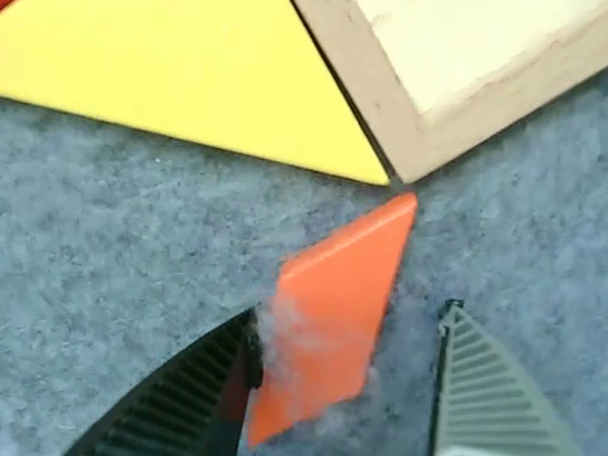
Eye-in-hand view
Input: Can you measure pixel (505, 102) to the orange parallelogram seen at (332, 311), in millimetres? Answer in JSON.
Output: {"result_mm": 57}
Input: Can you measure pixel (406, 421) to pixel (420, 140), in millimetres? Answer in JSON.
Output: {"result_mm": 75}
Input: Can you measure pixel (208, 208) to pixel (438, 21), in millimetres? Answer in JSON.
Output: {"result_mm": 61}
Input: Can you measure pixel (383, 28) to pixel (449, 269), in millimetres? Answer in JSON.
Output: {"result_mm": 55}
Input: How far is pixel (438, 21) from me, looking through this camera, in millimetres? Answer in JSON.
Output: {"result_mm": 97}
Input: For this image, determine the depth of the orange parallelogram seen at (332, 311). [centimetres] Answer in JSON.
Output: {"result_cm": 11.6}
